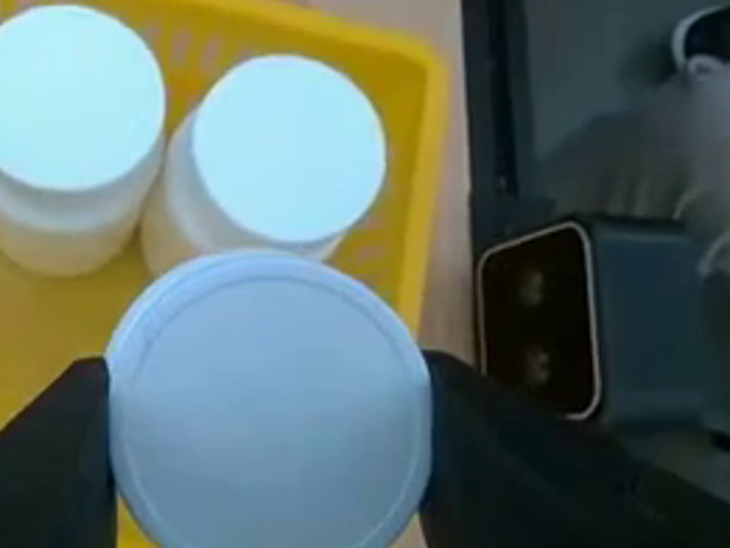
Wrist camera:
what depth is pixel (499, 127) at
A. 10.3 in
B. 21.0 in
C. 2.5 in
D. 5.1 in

A

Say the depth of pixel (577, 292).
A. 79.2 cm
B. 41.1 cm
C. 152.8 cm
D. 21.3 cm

D

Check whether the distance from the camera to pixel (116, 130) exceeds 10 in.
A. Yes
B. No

B

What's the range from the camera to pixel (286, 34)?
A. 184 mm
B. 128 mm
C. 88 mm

A

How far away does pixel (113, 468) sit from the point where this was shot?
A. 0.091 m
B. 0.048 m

A

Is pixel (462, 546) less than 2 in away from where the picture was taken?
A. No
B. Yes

A

